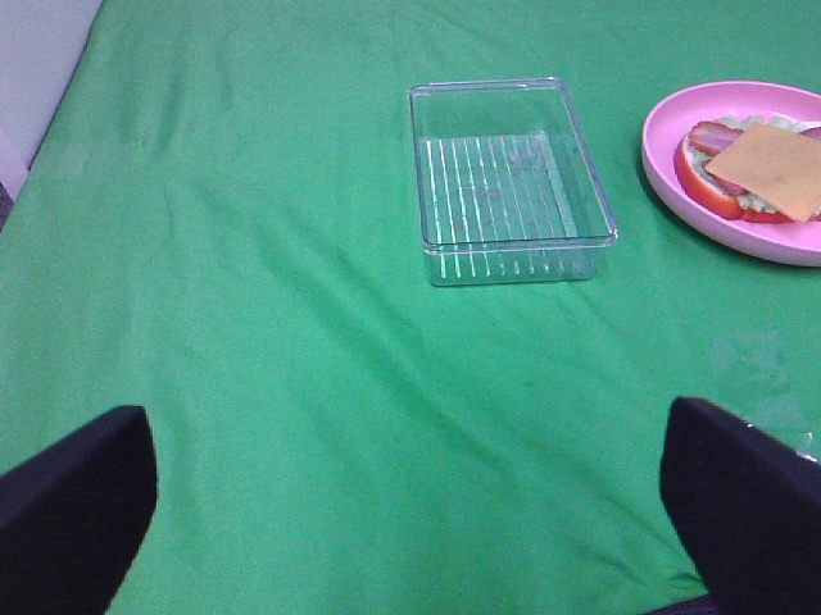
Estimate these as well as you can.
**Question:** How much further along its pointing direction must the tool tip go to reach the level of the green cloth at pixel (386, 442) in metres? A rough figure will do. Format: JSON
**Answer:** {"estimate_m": 0.22}

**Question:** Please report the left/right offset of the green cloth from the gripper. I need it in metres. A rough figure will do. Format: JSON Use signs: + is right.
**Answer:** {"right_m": -0.01}

